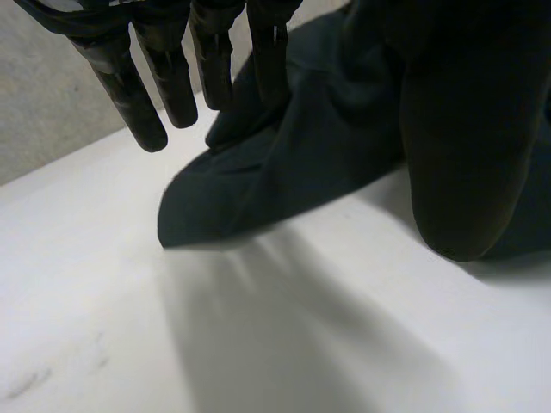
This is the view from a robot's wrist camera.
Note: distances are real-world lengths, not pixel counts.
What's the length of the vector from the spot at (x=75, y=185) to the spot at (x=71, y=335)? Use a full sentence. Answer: distance from the spot at (x=75, y=185) to the spot at (x=71, y=335) is roughly 0.326 m
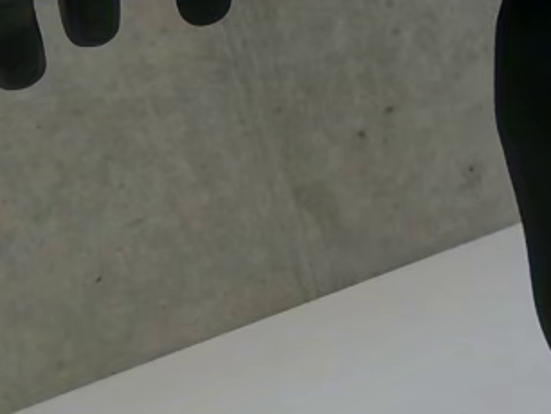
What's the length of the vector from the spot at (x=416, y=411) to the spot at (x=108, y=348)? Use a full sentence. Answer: distance from the spot at (x=416, y=411) to the spot at (x=108, y=348) is roughly 0.364 m
